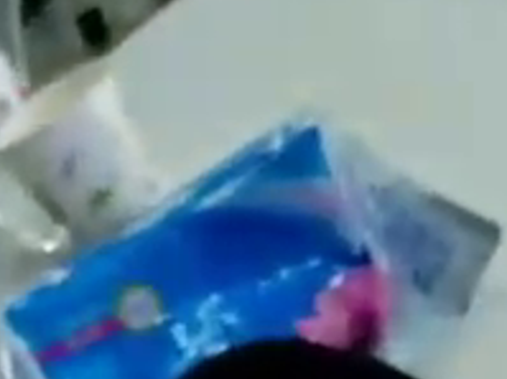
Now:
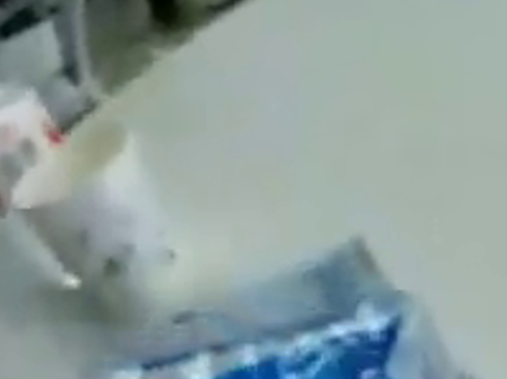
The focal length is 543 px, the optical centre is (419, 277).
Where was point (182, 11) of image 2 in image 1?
[112, 31]
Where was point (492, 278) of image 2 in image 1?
[479, 152]
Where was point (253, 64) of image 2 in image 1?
[205, 37]
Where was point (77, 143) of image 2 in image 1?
[49, 94]
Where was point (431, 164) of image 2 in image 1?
[400, 77]
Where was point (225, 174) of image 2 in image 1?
[195, 123]
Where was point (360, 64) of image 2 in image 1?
[313, 17]
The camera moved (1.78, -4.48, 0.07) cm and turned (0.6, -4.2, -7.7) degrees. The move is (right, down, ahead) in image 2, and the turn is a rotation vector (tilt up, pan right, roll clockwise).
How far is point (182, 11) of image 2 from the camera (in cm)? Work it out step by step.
In image 1: (112, 31)
Lens distortion: too large to triangulate
Depth ≈ 353.4 cm
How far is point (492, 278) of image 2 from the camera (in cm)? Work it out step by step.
In image 1: (479, 152)
Lens distortion: small
Without the rotation = (479, 152) rotated by (-0.6, 4.2, 7.7) degrees = (535, 168)
Shift in y = 168 - 278 = -110 px
Pixels from centre = 168 - 277 = -109 px
Depth = (focal length × move down - pixels from centre × move ahead) / shift = (543 × (-4.48) - (-109) × 0.07) / (-110) = (-2432.64 - (-7.63)) / (-110) = -2425.01 / (-110) = 22.0 cm
